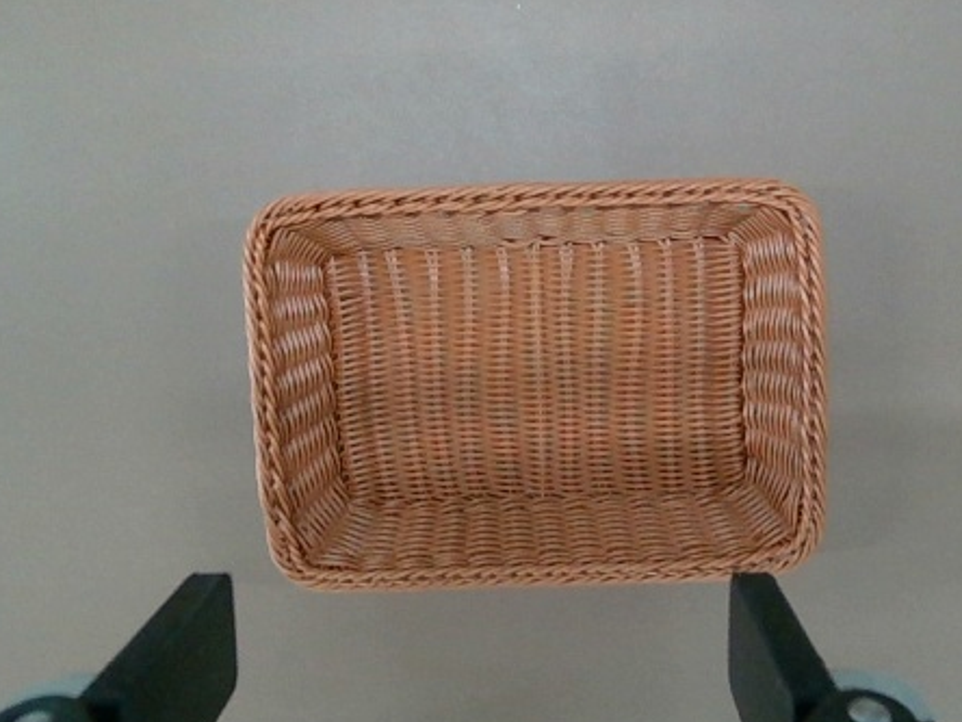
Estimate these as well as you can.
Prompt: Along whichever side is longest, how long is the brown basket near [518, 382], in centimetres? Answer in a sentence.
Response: It measures roughly 33.7 centimetres.

